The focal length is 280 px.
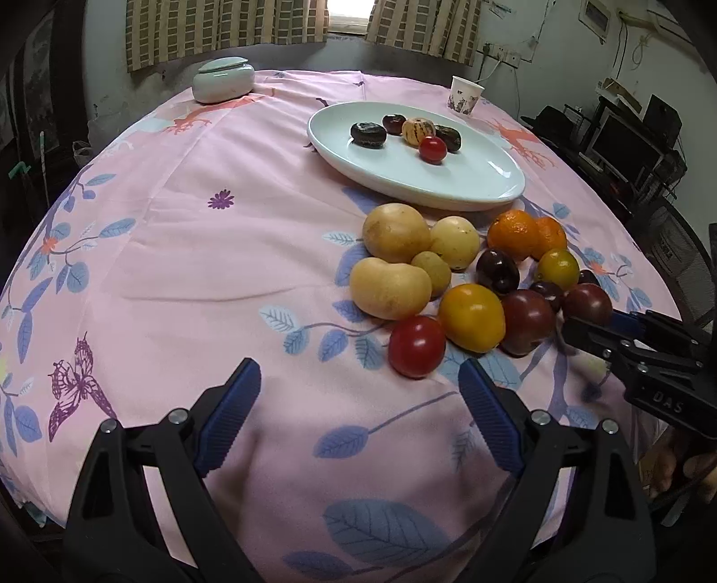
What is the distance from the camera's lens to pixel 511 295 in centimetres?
15.2

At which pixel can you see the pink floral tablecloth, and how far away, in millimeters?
(179, 251), 172 millimeters

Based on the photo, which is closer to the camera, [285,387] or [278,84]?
[285,387]

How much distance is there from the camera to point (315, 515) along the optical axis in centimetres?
8.1

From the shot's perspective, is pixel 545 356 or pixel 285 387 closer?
pixel 285 387

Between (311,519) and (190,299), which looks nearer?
(311,519)

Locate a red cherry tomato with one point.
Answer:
[416, 345]

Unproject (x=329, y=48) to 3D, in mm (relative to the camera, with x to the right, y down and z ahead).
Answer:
(-124, -995, 840)

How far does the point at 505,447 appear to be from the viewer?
0.065m

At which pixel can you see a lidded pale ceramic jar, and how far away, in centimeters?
(223, 80), 37.7 centimeters

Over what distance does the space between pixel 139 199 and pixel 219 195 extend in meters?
0.097

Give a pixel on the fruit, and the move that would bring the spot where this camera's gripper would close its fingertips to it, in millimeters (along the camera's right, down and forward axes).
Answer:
(587, 302), offset (147, -23, 1)

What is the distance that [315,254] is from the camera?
7.21 inches

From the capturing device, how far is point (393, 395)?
5.10 inches

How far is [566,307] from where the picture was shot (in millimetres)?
148

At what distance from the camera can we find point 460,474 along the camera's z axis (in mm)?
98

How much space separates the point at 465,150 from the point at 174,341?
39.1cm

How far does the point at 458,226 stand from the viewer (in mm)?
178

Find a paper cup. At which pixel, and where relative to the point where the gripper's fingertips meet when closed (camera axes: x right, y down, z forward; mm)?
(465, 94), offset (220, -424, 304)

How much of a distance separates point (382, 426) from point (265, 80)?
732 millimetres

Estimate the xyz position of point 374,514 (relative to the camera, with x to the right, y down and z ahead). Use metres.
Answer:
(0.006, 0.094, 0.083)

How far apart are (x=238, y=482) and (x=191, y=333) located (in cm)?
8.7
